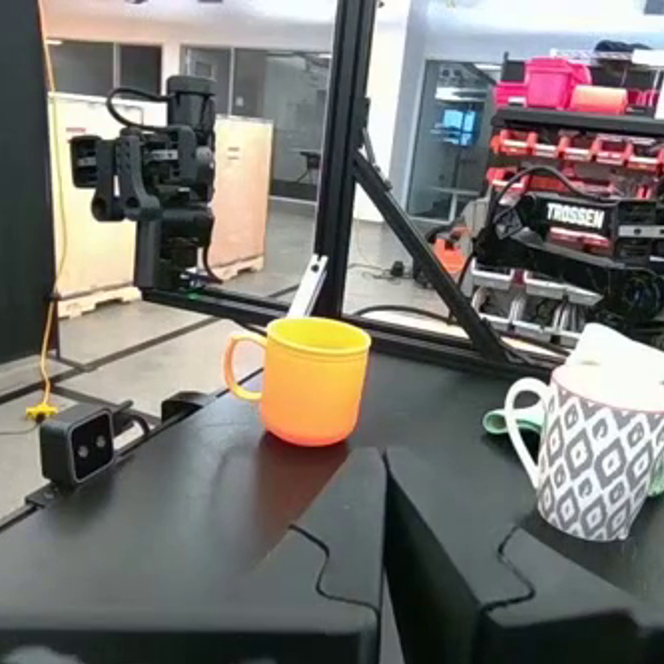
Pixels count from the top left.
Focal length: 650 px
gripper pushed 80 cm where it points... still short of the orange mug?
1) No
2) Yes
1
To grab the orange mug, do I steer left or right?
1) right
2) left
2
